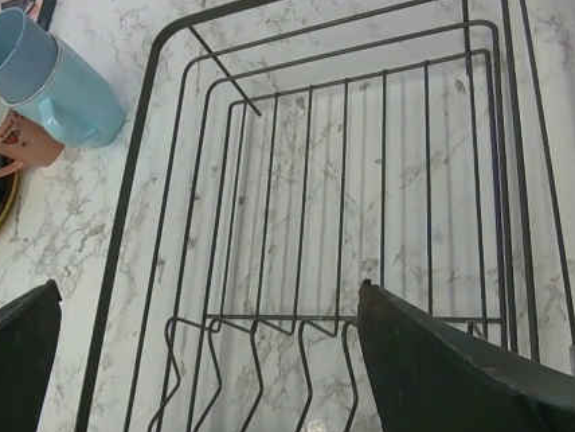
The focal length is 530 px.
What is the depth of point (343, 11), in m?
0.47
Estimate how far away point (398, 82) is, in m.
0.42
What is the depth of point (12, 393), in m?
0.11
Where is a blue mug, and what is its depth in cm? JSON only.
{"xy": [15, 61], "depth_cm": 44.9}
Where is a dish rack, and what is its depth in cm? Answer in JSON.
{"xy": [337, 121], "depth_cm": 43.4}
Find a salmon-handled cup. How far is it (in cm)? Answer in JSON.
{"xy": [3, 132], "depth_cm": 54.1}
